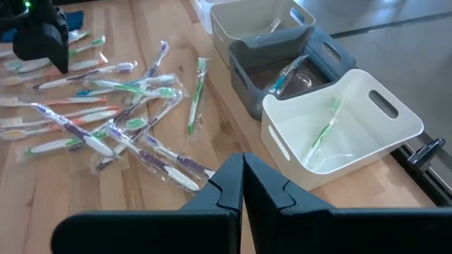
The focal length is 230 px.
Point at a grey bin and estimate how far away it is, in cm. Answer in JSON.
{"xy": [258, 62], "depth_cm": 47.4}
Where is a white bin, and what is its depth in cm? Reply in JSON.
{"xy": [368, 133], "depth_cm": 38.9}
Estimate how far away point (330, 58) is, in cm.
43.7
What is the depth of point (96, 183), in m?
0.333
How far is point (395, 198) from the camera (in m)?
0.329
